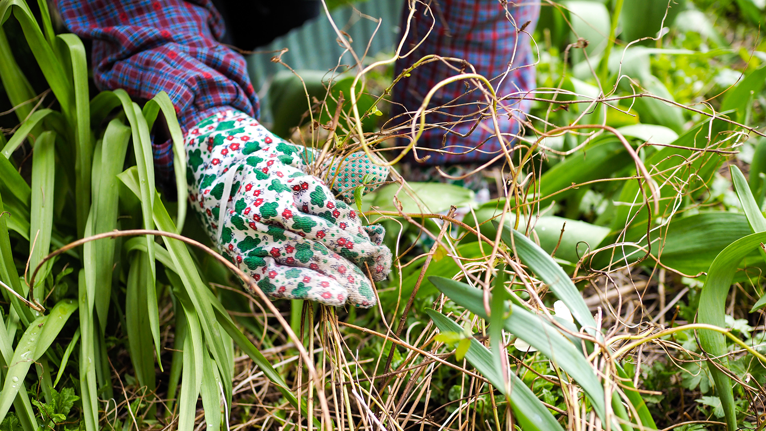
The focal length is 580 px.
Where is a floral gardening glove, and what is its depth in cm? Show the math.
Position in the image: (282, 213)
Edges: (190, 130), (374, 295)
Size in pixels = √((374 - 190)² + (295 - 130)²) = 247 px
Physical size ≈ 19.9 cm
Distance from the camera = focal length · physical size / size in pixels = 580 · 19.9 / 247 = 46.7 cm
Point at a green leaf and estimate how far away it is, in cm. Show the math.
Position in the image: (188, 282)
Edges: (135, 167), (229, 392)
Size in pixels = √((229 - 135)² + (392 - 167)²) = 244 px
Physical size ≈ 20.1 cm
Distance from the camera = focal length · physical size / size in pixels = 580 · 20.1 / 244 = 47.8 cm
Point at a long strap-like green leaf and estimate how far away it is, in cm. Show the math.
Position in the image: (532, 337)
Edges: (433, 276), (603, 387)
Size in pixels = √((603 - 433)² + (387 - 276)²) = 203 px
Physical size ≈ 12.6 cm
Distance from the camera = focal length · physical size / size in pixels = 580 · 12.6 / 203 = 36.0 cm
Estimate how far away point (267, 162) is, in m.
0.487
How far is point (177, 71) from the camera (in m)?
0.545
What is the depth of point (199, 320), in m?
0.482
